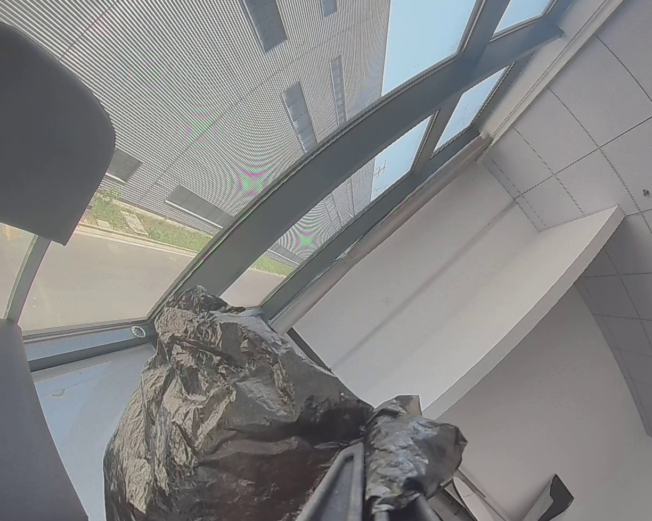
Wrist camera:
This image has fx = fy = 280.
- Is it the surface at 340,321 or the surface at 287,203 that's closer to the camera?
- The surface at 287,203.
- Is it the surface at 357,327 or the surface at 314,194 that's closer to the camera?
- The surface at 314,194.
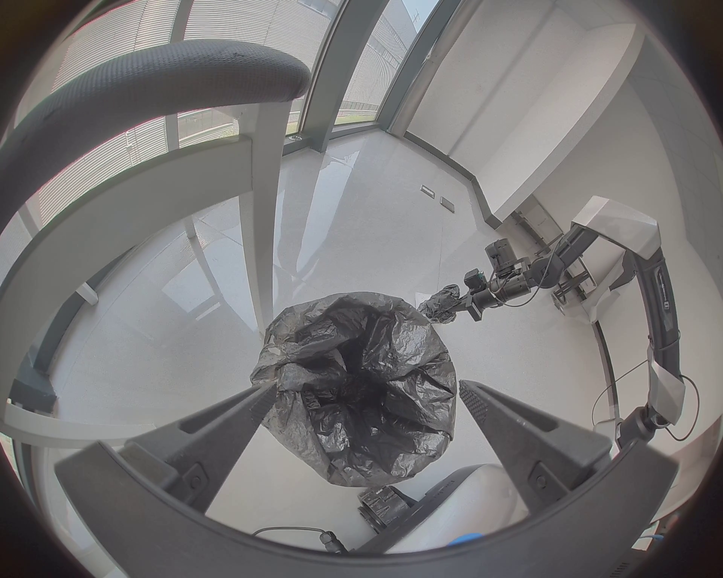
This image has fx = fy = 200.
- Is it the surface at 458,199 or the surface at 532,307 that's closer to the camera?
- The surface at 532,307.
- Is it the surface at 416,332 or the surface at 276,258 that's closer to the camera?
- The surface at 416,332.
